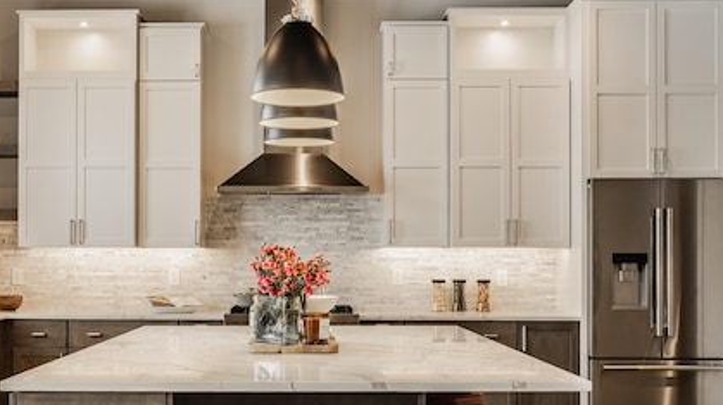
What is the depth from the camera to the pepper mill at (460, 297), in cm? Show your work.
Opposite edges: (459, 278), (459, 311)
Real size across the line of sight ≈ 23.5 cm
Size in pixels = 311 - 278 = 33 px
Focal length ≈ 960 px
Depth = focal length × real size / size in pixels = 960 × 23.5 / 33 = 683.6 cm
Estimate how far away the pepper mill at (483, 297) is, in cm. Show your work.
Opposite edges: (483, 279), (483, 312)
Real size across the line of sight ≈ 24.1 cm
Size in pixels = 312 - 279 = 33 px
Depth = focal length × real size / size in pixels = 960 × 24.1 / 33 = 701.1 cm
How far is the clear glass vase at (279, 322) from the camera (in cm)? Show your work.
Opposite edges: (276, 296), (276, 345)
Real size across the line of sight ≈ 19.9 cm
Size in pixels = 345 - 296 = 49 px
Depth = focal length × real size / size in pixels = 960 × 19.9 / 49 = 389.9 cm
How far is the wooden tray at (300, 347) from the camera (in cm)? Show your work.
Opposite edges: (249, 350), (339, 344)
Real size across the line of sight ≈ 35.0 cm
Size in pixels = √((339 - 249)² + (350 - 344)²) = 90 px
Depth = focal length × real size / size in pixels = 960 × 35.0 / 90 = 373.3 cm
